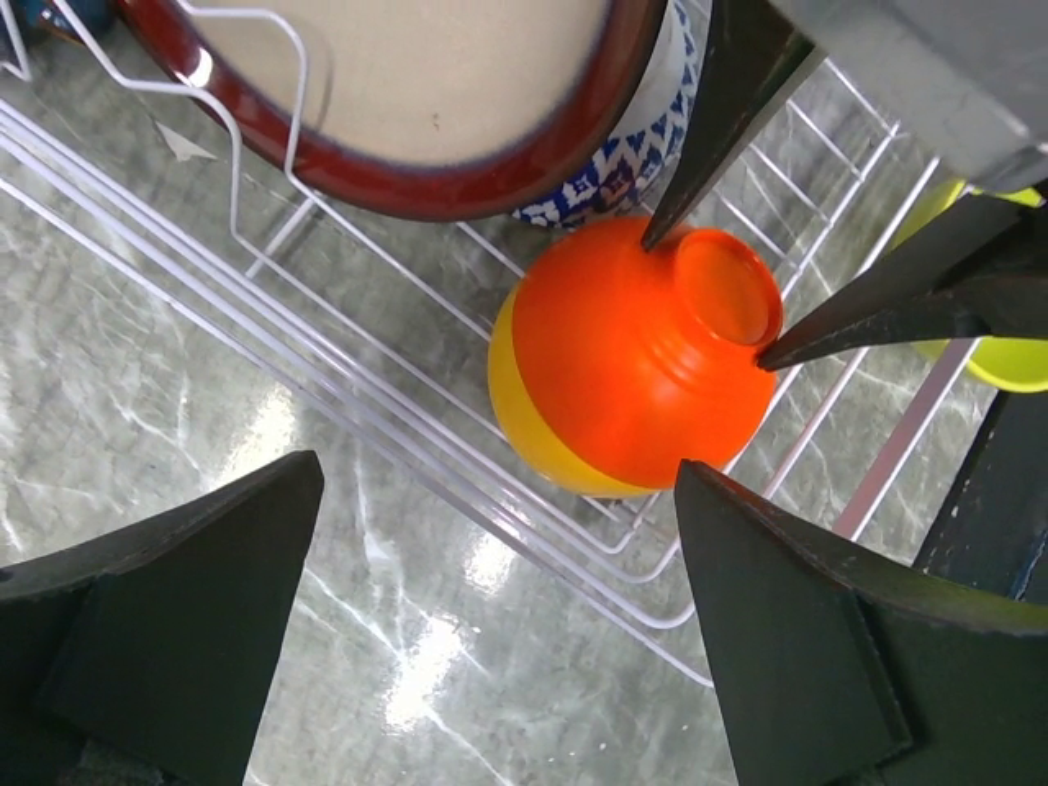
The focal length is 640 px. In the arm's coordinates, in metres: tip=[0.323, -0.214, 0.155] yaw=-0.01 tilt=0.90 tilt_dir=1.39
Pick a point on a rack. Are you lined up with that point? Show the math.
Rack: pixel (383, 383)
Where the gripper would land if lowered vertically: (441, 436)
Offset right in the picture ≈ -0.025 m
Offset up in the picture ≈ 0.023 m
Picture right, in the arm's axes = (cos(yaw), sin(yaw)) = (cos(-0.01), sin(-0.01)) = (1.000, -0.010)
Picture up, in the arm's axes = (-sin(yaw), cos(yaw)) = (0.010, 1.000)
Move = offset right × picture right + offset up × picture up = -0.025 × (1.000, -0.010) + 0.023 × (0.010, 1.000) = (-0.025, 0.023) m
Target = tip + move = (0.323, -0.214) + (-0.025, 0.023) = (0.298, -0.191) m
Distance to move = √((-0.025)² + 0.023²) = 0.034 m
Lined up (within 0.02 m)? 0.034 ≥ 0.02, so no
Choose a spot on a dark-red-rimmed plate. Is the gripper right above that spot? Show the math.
Dark-red-rimmed plate: pixel (452, 110)
Where the gripper would land if lowered vertically: (441, 436)
Offset right in the picture ≈ -0.005 m
Offset up in the picture ≈ 0.111 m
Picture right, in the arm's axes = (cos(yaw), sin(yaw)) = (cos(-0.01), sin(-0.01)) = (1.000, -0.010)
Picture up, in the arm's axes = (-sin(yaw), cos(yaw)) = (0.010, 1.000)
Move = offset right × picture right + offset up × picture up = -0.005 × (1.000, -0.010) + 0.111 × (0.010, 1.000) = (-0.004, 0.111) m
Target = tip + move = (0.323, -0.214) + (-0.004, 0.111) = (0.319, -0.103) m
Distance to move = √((-0.004)² + 0.111²) = 0.111 m
Lined up (within 0.02 m)? 0.111 ≥ 0.02, so no
